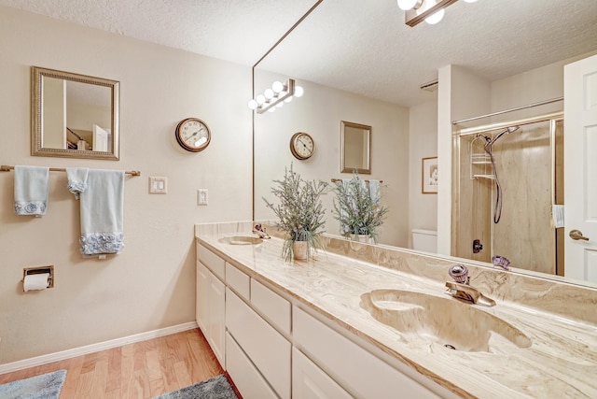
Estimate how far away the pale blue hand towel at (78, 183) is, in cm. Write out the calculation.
Endpoints: (77, 167), (77, 199)
True size ~ 20.6 cm
Size in pixels = 199 - 167 = 32 px
Focal length ~ 280 px
Distance = focal length * true size / size in pixels = 280 * 20.6 / 32 = 180.2 cm
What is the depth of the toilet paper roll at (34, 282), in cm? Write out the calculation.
Endpoints: (23, 284), (49, 281)
True size ~ 16.4 cm
Size in pixels = sqrt((49 - 23)**2 + (284 - 281)**2) = 26 px
Distance = focal length * true size / size in pixels = 280 * 16.4 / 26 = 176.6 cm
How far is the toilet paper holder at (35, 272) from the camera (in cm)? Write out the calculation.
Endpoints: (23, 276), (54, 276)
True size ~ 20.4 cm
Size in pixels = 54 - 23 = 31 px
Distance = focal length * true size / size in pixels = 280 * 20.4 / 31 = 184.3 cm
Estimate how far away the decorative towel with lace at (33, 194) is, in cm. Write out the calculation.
Endpoints: (31, 165), (31, 215)
True size ~ 30.6 cm
Size in pixels = 215 - 165 = 50 px
Distance = focal length * true size / size in pixels = 280 * 30.6 / 50 = 171.4 cm
